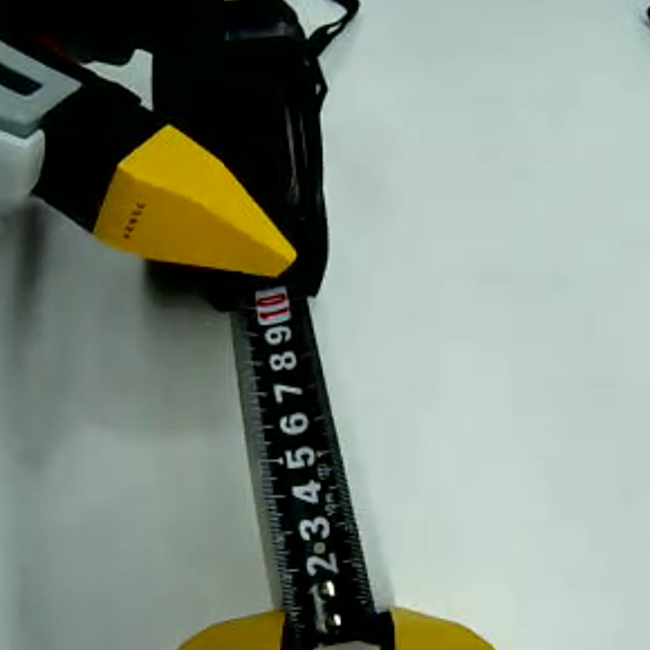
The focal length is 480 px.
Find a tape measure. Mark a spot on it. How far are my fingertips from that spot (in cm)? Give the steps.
Where the fingertips would meet: pixel (350, 594), depth ≈ 12.5 cm
Tape measure: pixel (299, 476), depth ≈ 11.8 cm
Forward = object depth − fingertip depth = 11.8 − 12.5 = -0.7 cm
Right of the fingertips ≈ -1.3 cm
Down from the fingertips ≈ -3.7 cm
Total distance = √(forward² + right² + down²) = √((-0.7)² + (-1.3)² + (-3.7)²) = 4.0 cm
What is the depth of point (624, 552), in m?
0.13
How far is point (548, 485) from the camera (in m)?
0.14
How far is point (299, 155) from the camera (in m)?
0.12
